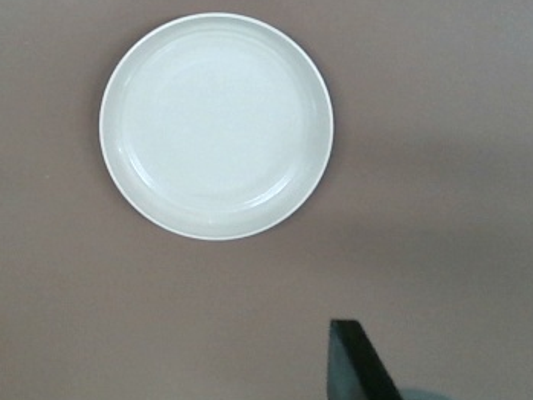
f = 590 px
Query: Is the arm lined up on the plate @ x=217, y=122, give or take 15 mm?
Result: no
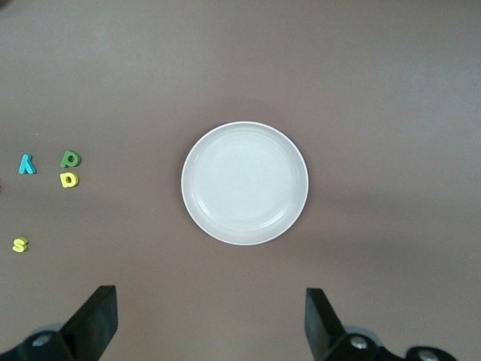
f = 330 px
Query: Is the arm lined up on the plate @ x=245, y=172, give or take 25 mm?
Result: no
